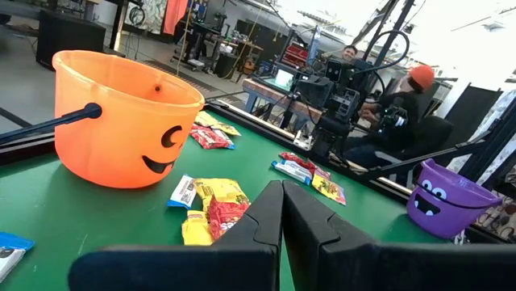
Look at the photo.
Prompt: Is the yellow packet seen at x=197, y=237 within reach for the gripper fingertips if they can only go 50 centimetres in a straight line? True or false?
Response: True

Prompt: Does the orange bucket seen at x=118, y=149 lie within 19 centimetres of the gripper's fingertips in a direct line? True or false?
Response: False

